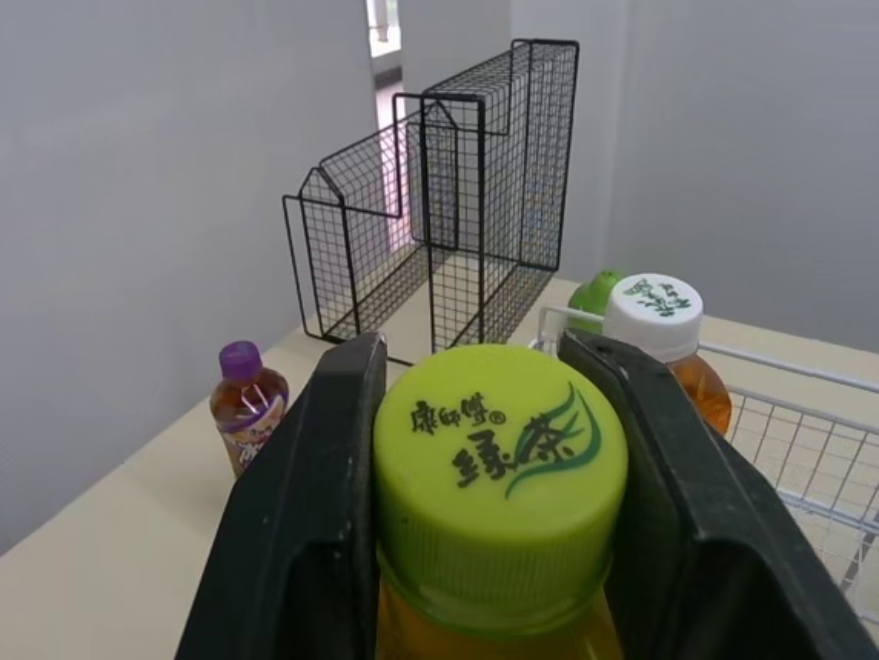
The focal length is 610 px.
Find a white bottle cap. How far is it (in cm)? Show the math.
Pixel: (653, 310)
Opposite edges: (607, 305), (700, 328)
Apparent size = sqrt((700 - 607)^2 + (328 - 305)^2) = 96 px
Physical size ≈ 3.0 cm
Depth = focal length * physical size / apparent size = 610 * 3.0 / 96 = 19.1 cm
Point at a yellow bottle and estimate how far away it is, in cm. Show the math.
Pixel: (503, 451)
Opposite edges: (377, 502), (620, 502)
Apparent size = 620 - 377 = 243 px
Physical size ≈ 2.6 cm
Depth = focal length * physical size / apparent size = 610 * 2.6 / 243 = 6.5 cm
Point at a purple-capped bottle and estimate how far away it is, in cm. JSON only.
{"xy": [251, 397], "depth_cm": 45.3}
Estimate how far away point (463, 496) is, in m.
0.064
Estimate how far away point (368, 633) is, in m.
0.060
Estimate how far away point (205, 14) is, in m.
0.707
